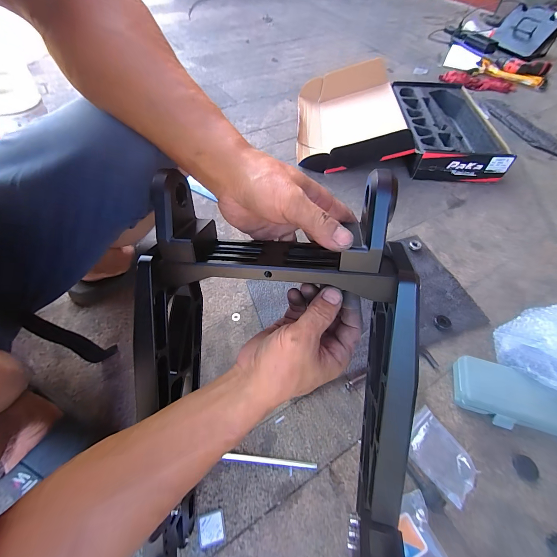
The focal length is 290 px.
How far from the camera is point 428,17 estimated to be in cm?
165.4

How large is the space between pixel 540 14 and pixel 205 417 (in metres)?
2.128

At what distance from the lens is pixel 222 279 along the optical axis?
0.619 meters

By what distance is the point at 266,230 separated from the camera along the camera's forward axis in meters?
0.283

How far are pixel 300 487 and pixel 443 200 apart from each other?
0.764m

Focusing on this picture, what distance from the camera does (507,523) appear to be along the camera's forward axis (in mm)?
405

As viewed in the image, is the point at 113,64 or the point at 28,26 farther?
the point at 28,26

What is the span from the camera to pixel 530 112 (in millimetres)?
1060

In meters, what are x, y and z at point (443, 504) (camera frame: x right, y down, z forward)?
(0.233, 0.320, 0.408)

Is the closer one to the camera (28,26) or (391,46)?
(28,26)

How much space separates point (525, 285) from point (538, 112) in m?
0.849

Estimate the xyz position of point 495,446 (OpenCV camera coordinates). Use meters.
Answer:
(0.344, 0.267, 0.457)

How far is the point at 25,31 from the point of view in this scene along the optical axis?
62.2 centimetres

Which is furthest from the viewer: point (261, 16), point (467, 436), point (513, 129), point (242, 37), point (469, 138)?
point (261, 16)

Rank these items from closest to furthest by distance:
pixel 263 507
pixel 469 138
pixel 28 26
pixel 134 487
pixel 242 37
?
pixel 134 487, pixel 263 507, pixel 28 26, pixel 469 138, pixel 242 37

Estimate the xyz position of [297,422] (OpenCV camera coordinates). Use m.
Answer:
(0.031, 0.235, 0.468)

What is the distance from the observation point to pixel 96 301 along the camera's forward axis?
57.7cm

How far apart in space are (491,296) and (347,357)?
548 mm

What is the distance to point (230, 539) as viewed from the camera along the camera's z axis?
38.5 cm

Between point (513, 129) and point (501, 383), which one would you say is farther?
point (513, 129)

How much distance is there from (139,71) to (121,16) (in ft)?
0.133

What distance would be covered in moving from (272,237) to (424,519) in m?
0.438

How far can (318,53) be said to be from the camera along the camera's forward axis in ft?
4.385
